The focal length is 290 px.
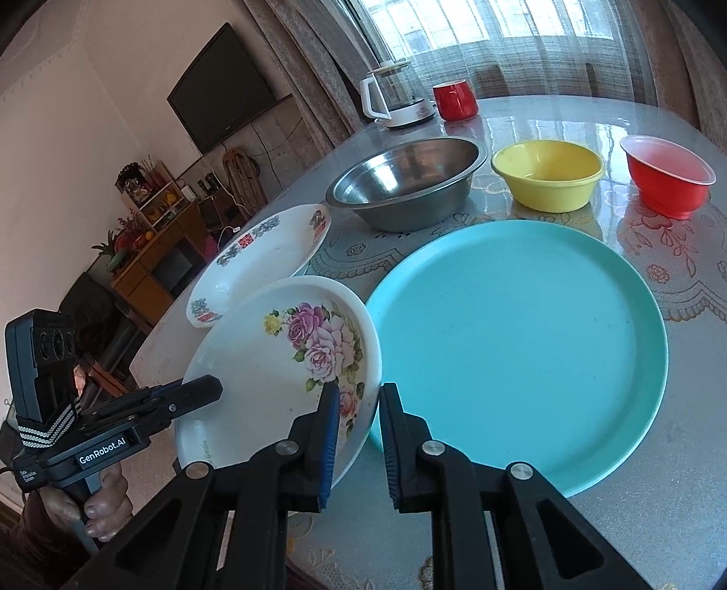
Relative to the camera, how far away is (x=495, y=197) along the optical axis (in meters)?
0.271

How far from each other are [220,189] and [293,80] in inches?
49.63

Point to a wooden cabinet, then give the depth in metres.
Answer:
[159, 247], 2.178 metres

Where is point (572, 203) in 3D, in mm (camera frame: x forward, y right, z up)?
(198, 181, 82)

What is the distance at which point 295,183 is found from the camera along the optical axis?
0.618 m

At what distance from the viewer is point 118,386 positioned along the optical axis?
1.813 metres

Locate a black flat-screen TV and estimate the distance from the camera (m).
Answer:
(221,90), 1.280 m

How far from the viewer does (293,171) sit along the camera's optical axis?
1.642m

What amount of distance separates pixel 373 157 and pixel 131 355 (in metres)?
2.874

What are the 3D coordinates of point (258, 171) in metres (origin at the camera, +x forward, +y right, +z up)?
(1.751, -0.698, 0.836)

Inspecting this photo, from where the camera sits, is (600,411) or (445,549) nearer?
(445,549)

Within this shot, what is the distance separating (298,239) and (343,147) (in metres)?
0.480

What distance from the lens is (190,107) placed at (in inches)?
57.69

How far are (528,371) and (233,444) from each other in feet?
0.596

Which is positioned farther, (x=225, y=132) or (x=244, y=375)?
(x=225, y=132)

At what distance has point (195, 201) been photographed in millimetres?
2326

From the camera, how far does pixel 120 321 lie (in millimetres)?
1978

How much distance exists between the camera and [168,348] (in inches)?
13.32

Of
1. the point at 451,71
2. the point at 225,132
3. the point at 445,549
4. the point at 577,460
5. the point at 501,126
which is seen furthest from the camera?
the point at 225,132
